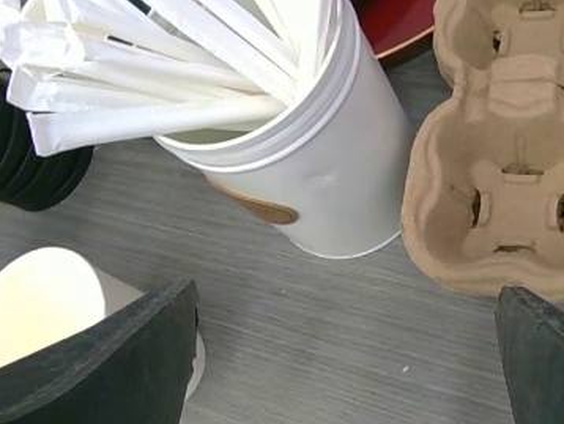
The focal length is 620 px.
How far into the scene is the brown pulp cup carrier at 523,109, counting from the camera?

I'd estimate 11.7 in.

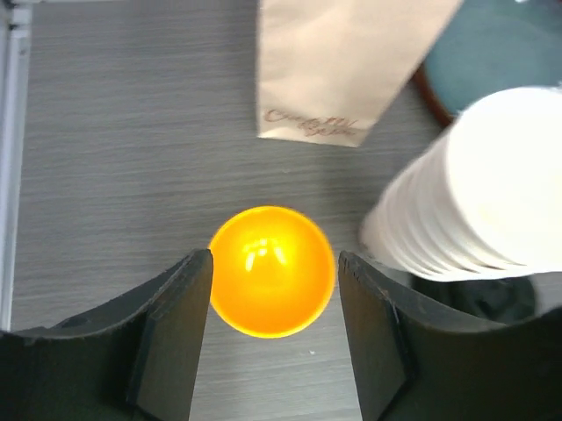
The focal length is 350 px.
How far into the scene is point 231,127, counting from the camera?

I'd estimate 14.9 in.

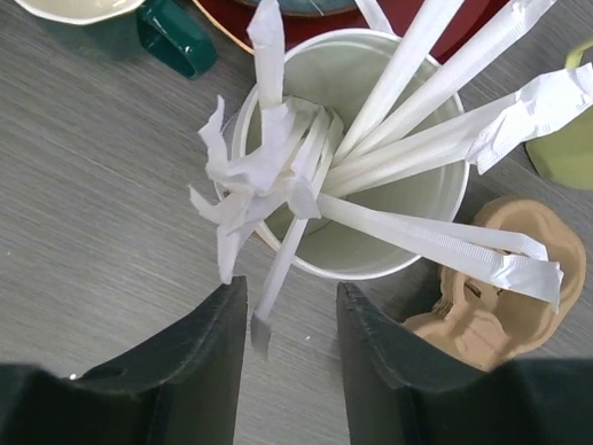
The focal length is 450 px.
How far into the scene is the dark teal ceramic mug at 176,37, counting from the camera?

I'd estimate 8.6 in.

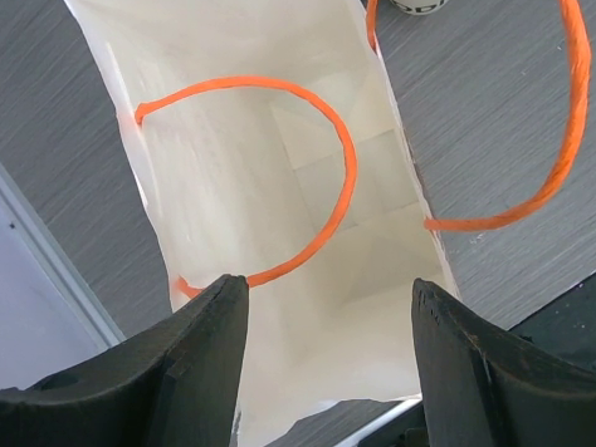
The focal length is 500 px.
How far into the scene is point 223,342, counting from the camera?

I'd estimate 4.6 in.

